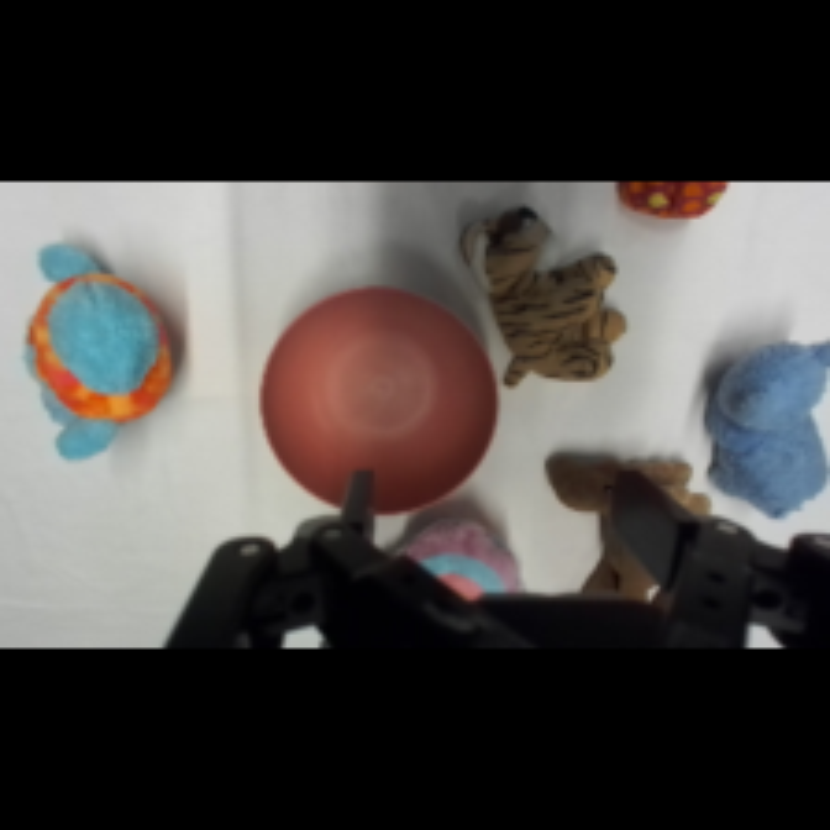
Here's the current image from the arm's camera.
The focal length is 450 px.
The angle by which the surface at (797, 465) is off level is 10°.
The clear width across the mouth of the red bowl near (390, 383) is 6.6 inches.
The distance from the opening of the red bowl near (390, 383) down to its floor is 2.0 inches.
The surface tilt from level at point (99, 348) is 7°.
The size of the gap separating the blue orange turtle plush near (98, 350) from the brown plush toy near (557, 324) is 8.5 inches.
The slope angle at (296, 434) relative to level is 62°.
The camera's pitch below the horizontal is 71°.
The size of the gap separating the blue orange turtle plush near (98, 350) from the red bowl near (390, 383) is 2.9 inches.
